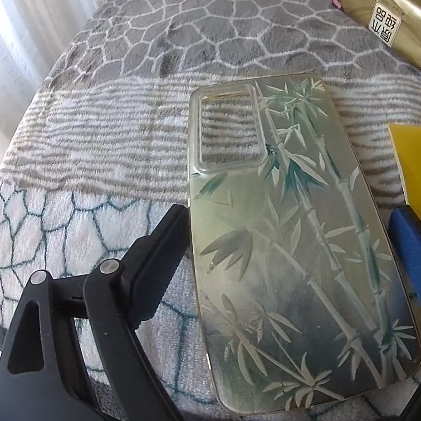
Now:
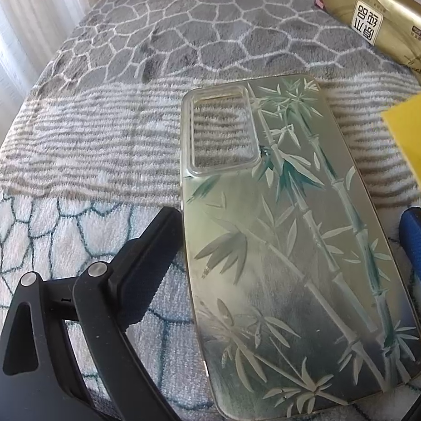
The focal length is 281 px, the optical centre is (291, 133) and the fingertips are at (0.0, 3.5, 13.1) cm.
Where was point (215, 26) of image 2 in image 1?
[232, 22]
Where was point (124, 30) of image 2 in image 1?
[139, 24]
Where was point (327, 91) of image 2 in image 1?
[345, 92]
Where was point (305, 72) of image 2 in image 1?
[323, 71]
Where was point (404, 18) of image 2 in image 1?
out of view
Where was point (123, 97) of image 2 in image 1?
[140, 91]
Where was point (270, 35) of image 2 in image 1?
[288, 33]
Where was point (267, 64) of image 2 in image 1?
[286, 62]
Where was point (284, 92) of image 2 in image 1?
[291, 92]
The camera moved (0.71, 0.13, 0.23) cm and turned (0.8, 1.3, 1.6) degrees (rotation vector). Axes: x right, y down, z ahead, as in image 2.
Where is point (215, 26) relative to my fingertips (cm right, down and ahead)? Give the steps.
In image 1: (232, 22)
Lens distortion: too large to triangulate
Depth by eye: about 21.1 cm
Right of the camera: about -6.2 cm
Down from the camera: about -8.7 cm
Offset = (right, down, depth) - fingertips = (-6.2, -8.7, 21.1) - (0.0, 3.5, 13.1) = (-6.2, -12.2, 8.0) cm
Would the fingertips close on that exact spot? no
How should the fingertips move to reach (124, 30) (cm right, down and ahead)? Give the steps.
In image 1: (139, 24)
Lens distortion: too large to triangulate
Depth by eye: about 21.6 cm
Right of the camera: about -15.6 cm
Down from the camera: about -9.6 cm
Offset = (right, down, depth) - fingertips = (-15.6, -9.6, 21.6) - (0.0, 3.5, 13.1) = (-15.6, -13.1, 8.5) cm
Would the fingertips close on that exact spot? no
